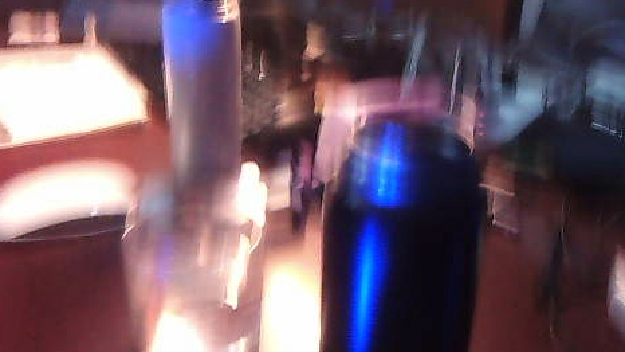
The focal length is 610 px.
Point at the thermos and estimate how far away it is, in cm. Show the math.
Pixel: (400, 285)
Edge pixels: (323, 278), (475, 290)
Apparent span = sqrt((475 - 323)^2 + (290 - 278)^2) = 152 px
Physical span ≈ 5.7 cm
Distance from the camera = focal length * physical span / apparent span = 610 * 5.7 / 152 = 22.9 cm
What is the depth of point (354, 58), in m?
0.941
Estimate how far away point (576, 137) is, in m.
0.711
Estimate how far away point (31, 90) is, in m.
0.830
